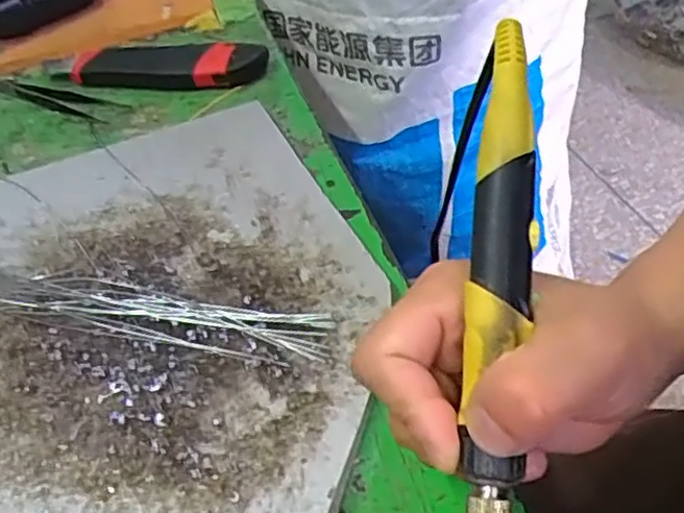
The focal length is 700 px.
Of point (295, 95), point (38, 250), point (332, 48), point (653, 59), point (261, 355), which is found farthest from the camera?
point (653, 59)

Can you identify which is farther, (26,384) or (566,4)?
(566,4)

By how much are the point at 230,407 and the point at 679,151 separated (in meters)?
1.490

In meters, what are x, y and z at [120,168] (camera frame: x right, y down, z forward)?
(-0.128, -0.051, 0.403)

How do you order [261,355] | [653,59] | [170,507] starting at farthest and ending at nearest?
[653,59]
[261,355]
[170,507]

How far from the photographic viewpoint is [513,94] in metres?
0.222

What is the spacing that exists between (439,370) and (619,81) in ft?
5.888

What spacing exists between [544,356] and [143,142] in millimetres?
309

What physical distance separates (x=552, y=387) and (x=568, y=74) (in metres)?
0.601

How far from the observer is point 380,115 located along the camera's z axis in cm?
63.7

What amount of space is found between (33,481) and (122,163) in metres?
0.203

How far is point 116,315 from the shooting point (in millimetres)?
311

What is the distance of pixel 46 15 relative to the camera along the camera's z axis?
0.606 meters

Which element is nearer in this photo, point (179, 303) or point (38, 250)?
point (179, 303)

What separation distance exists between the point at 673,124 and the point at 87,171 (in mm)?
1476

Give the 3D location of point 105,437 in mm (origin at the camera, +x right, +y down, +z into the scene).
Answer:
(-91, 70, 269)

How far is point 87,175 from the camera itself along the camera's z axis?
405mm

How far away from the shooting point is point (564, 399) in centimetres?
17.7

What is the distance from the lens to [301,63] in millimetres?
661

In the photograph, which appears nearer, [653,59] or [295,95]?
[295,95]

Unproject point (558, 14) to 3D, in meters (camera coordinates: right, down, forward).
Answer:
(0.202, -0.226, 0.650)

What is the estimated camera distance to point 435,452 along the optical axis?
0.200 m

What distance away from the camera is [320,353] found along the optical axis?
0.287 meters
